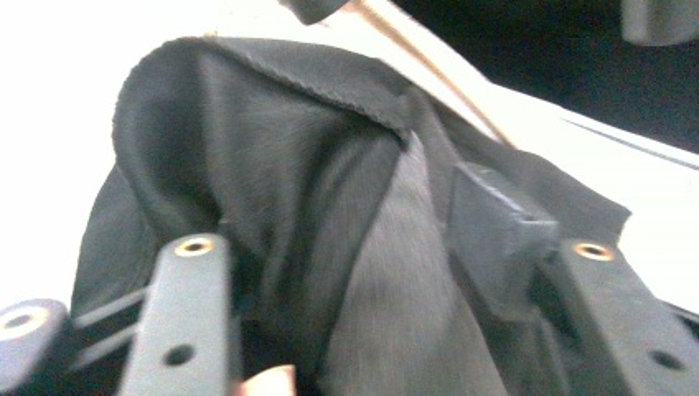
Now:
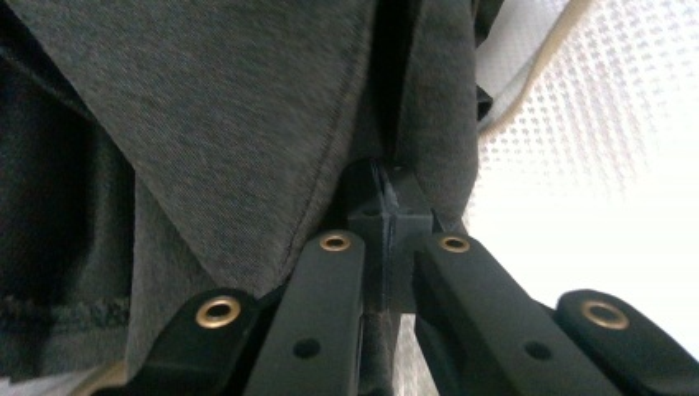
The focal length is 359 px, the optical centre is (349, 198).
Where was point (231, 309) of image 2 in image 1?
on the gripper
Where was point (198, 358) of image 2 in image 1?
on the gripper
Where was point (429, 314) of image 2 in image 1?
on the gripper
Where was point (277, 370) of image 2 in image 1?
on the gripper
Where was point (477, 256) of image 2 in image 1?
on the gripper
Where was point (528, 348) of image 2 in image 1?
on the gripper
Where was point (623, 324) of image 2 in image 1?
on the gripper
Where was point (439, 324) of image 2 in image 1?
on the gripper
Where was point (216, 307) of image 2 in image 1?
on the gripper
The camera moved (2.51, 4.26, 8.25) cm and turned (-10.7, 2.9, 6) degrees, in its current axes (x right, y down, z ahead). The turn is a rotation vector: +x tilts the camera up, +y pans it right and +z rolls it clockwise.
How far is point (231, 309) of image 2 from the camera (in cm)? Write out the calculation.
In image 1: it moves with the camera, so can't triangulate
Estimated depth ≈ 6.1 cm
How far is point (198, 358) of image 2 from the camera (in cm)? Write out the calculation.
In image 1: it moves with the camera, so can't triangulate
Estimated depth ≈ 5.1 cm
